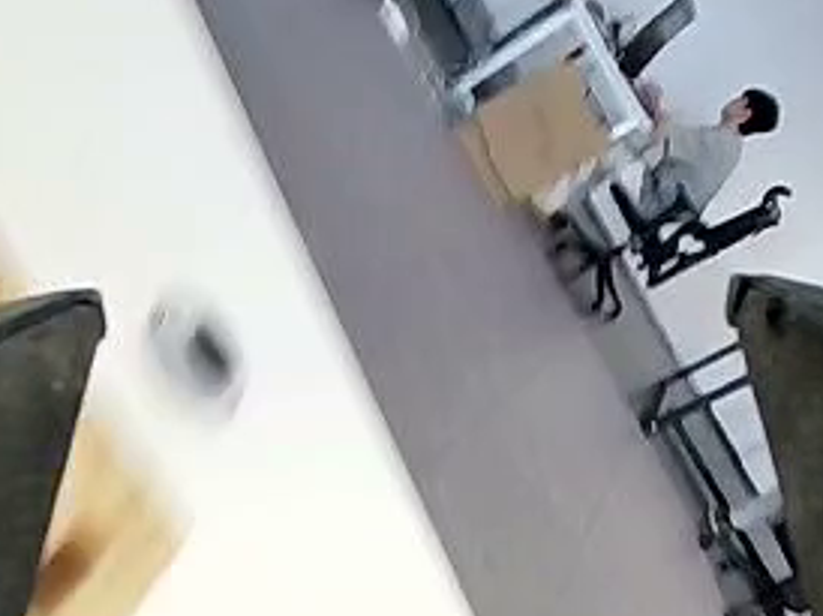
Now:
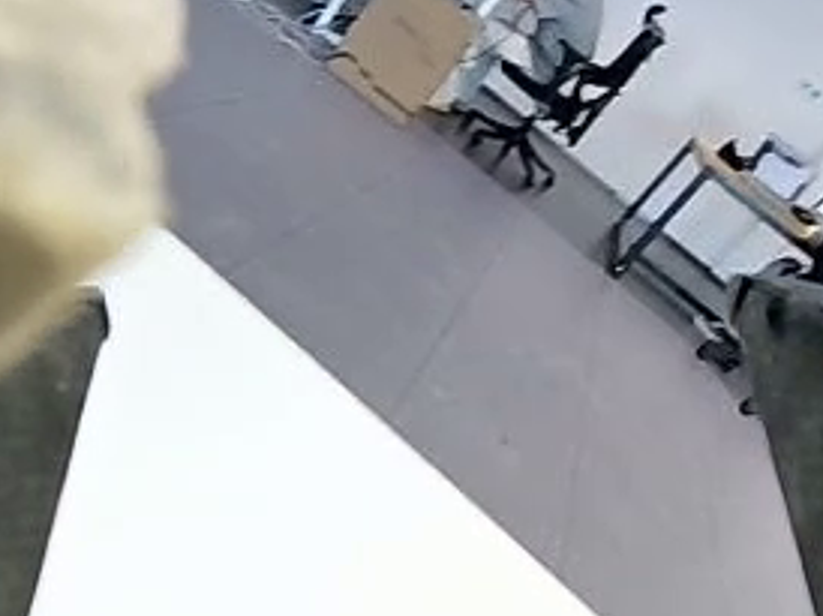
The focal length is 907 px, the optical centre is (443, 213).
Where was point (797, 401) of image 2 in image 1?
on the gripper
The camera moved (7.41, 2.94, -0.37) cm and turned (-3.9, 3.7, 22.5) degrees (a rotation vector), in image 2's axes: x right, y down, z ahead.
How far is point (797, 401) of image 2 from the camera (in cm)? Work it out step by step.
In image 1: it moves with the camera, so can't triangulate
Estimated depth ~ 8.5 cm
